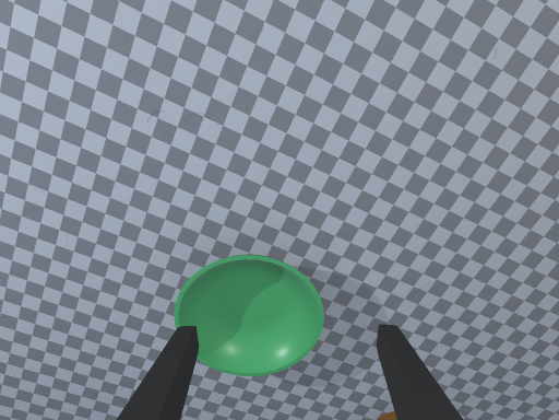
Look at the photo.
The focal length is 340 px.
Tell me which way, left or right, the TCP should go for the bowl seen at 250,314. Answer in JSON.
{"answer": "left"}
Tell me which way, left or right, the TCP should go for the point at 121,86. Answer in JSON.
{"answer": "left"}
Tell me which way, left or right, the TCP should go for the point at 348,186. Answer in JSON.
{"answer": "right"}
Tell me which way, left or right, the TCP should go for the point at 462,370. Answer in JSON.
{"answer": "right"}
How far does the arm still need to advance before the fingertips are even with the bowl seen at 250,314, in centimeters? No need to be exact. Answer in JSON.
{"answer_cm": 13}
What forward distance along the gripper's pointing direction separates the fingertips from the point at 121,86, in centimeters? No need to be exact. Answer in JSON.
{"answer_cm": 13}
